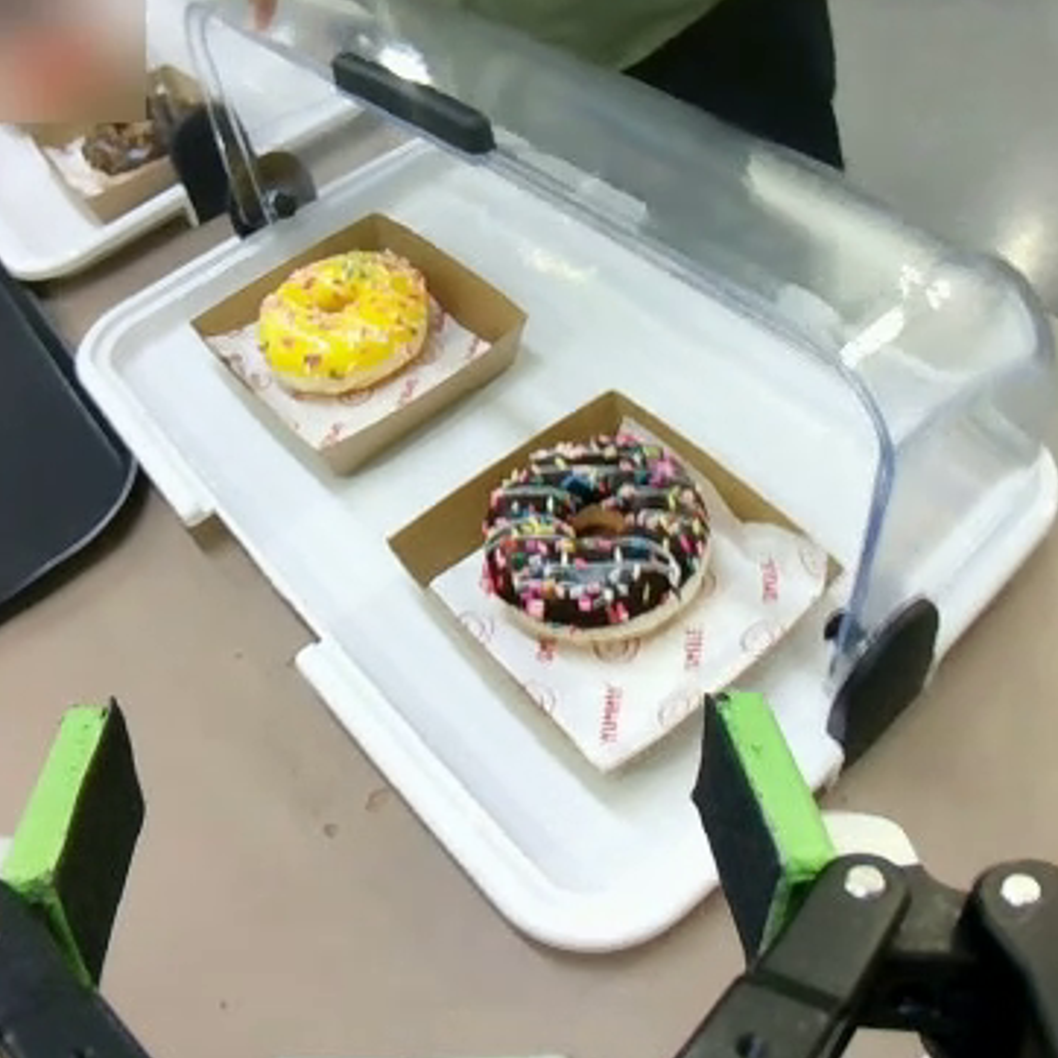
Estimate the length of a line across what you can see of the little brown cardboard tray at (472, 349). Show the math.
Real size ≈ 12.7 cm
Endpoints: (259, 404), (466, 268)
Apparent size = √((466 − 259)² + (404 − 268)²) = 248 px
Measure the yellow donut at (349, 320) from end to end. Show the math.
Real size ≈ 8.9 cm
Endpoints: (262, 350), (428, 295)
Apparent size = √((428 − 262)² + (350 − 295)²) = 175 px
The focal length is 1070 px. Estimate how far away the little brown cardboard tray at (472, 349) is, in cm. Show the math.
Distance from the camera = focal length × real size / apparent size = 1070 × 12.7 / 248 = 54.8 cm
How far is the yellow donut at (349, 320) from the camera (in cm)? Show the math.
Distance from the camera = focal length × real size / apparent size = 1070 × 8.9 / 175 = 54.4 cm
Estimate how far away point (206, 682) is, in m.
0.444
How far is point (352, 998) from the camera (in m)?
0.356
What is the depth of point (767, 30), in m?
0.664
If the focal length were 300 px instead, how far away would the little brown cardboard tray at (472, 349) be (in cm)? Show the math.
Distance from the camera = focal length × real size / apparent size = 300 × 12.7 / 248 = 15.4 cm
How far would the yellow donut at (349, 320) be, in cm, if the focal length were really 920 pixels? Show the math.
Distance from the camera = focal length × real size / apparent size = 920 × 8.9 / 175 = 46.8 cm
